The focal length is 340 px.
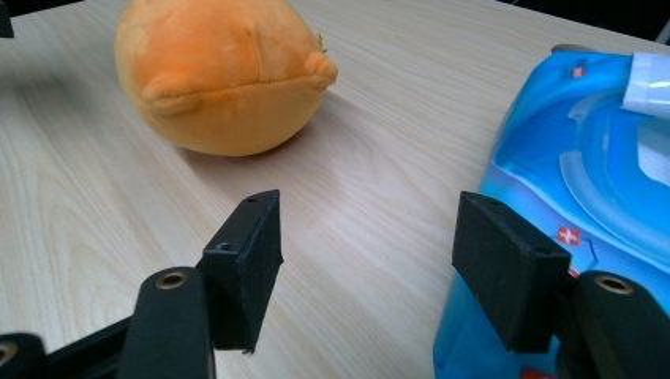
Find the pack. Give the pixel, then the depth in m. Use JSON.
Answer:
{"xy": [583, 158], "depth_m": 0.139}

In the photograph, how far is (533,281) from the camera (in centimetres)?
6.8

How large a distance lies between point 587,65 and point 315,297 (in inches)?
7.70

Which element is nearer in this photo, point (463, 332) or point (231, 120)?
point (463, 332)

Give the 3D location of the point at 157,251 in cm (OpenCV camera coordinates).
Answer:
(-10.2, 3.6, 19.6)

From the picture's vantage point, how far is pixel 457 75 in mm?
324

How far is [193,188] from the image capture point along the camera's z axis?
0.230 meters

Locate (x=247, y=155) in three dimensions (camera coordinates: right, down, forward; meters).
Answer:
(-0.059, -0.023, 0.232)

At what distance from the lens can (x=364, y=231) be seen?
20.3cm

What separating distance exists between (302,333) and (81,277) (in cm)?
12.7

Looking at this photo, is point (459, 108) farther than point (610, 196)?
Yes

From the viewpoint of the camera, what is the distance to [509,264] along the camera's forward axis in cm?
7.4

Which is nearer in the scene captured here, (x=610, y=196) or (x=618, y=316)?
(x=618, y=316)

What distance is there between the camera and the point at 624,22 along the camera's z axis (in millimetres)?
1489

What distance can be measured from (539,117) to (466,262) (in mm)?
115

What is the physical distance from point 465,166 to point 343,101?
0.386 feet

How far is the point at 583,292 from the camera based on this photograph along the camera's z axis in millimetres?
61

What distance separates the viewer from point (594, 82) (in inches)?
6.85

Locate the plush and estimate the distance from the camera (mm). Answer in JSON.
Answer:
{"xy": [214, 71], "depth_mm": 180}
